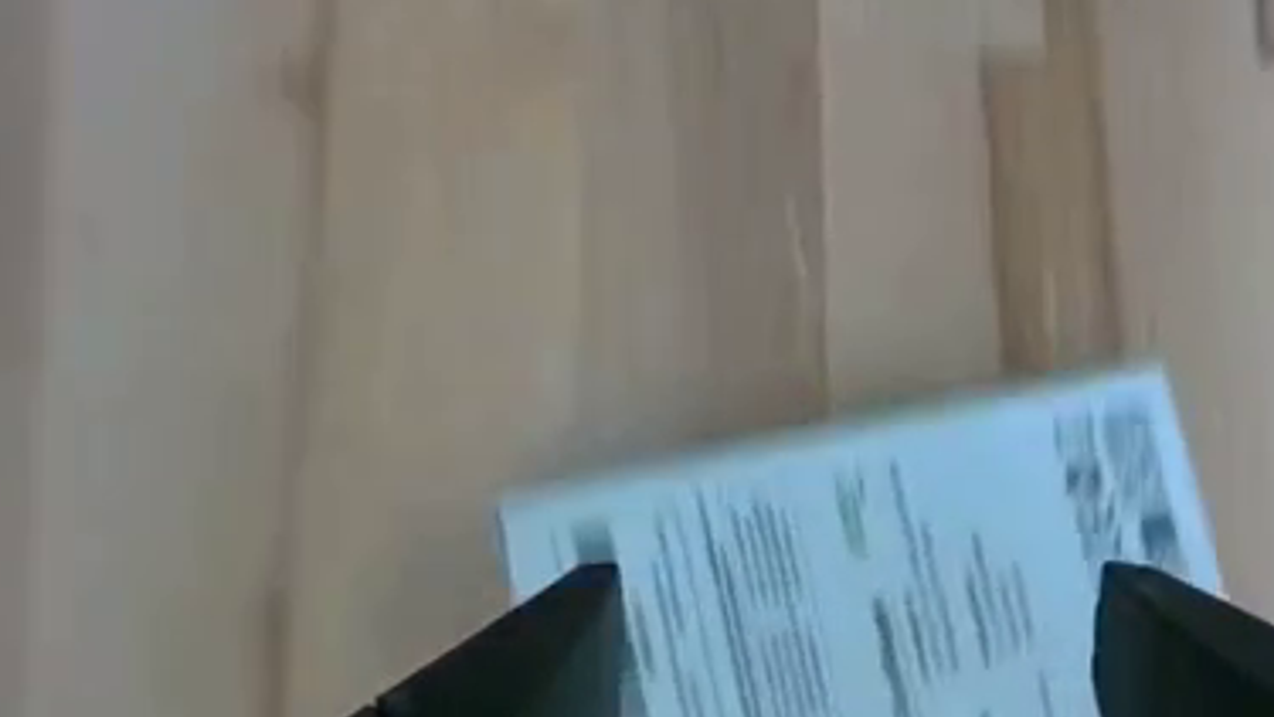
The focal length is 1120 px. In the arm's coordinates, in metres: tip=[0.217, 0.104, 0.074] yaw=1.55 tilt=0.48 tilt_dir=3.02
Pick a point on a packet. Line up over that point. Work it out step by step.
Packet: pixel (868, 691)
Going straight down, the gripper lands at: (815, 597)
Offset right in the picture ~ 0.008 m
Offset up in the picture ~ -0.015 m
Picture right, in the arm's axes = (cos(yaw), sin(yaw)) = (cos(1.55), sin(1.55)) = (0.021, 1.000)
Picture up, in the arm's axes = (-sin(yaw), cos(yaw)) = (-1.000, 0.021)
Move = offset right * picture right + offset up * picture up = 0.008 * (0.021, 1.000) + (-0.015) * (-1.000, 0.021) = (0.015, 0.008) m
Target = tip + move = (0.217, 0.104) + (0.015, 0.008) = (0.232, 0.112) m
Length of the move = sqrt(0.015**2 + 0.008**2) = 0.017 m
Lined up already (within 0.02 m)? 0.017 < 0.02, so yes
